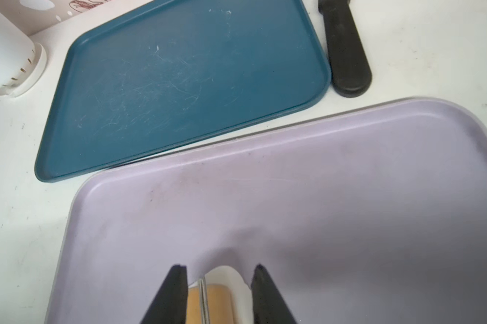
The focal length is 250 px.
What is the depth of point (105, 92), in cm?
36.0
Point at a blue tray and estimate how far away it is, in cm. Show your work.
Position in the image: (209, 62)
Edge pixels: (45, 127), (309, 19)
Size in pixels = √((309 − 45)² + (127 − 19)²) = 285 px
Physical size ≈ 38.2 cm
Distance from the camera = focal length × physical size / size in pixels = 250 × 38.2 / 285 = 33.5 cm
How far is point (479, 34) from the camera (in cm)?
22.1
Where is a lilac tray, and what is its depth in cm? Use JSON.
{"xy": [376, 203], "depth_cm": 19.0}
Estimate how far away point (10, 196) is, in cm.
34.1
